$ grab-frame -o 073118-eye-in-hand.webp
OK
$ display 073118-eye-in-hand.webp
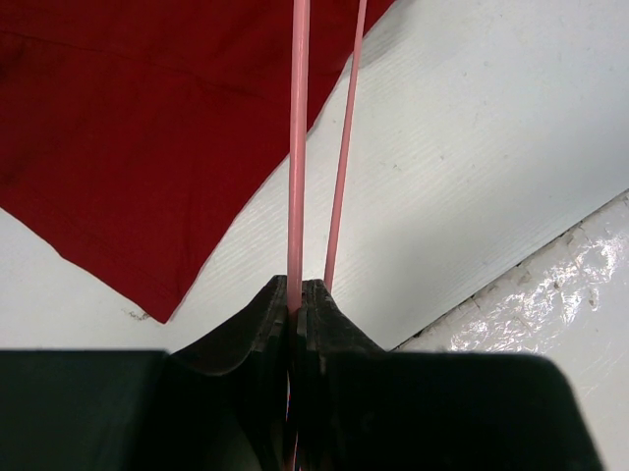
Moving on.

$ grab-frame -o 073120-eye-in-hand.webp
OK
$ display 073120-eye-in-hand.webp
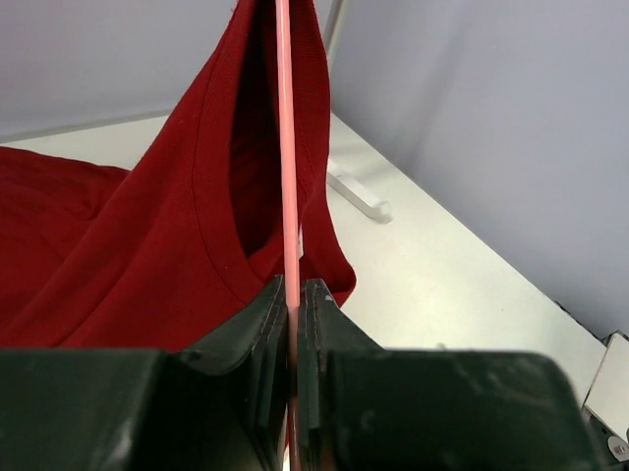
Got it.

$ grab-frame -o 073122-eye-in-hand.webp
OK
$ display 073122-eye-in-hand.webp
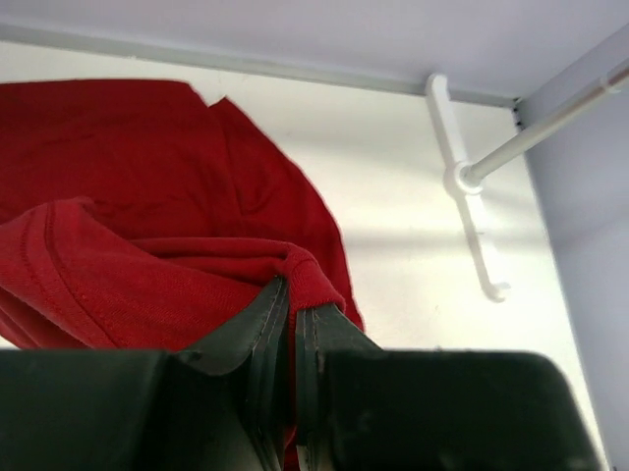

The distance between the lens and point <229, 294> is 145 mm.
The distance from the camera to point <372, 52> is 578 mm.
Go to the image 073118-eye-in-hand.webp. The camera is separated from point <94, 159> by 258 mm.
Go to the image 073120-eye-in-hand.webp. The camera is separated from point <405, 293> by 521 mm.
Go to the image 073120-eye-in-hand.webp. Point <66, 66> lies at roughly 499 mm from the camera.
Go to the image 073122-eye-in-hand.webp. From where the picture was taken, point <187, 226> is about 447 mm away.
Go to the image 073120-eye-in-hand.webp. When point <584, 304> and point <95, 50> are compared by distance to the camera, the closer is point <95, 50>.
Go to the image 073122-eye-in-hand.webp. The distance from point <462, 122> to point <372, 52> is 201 mm.
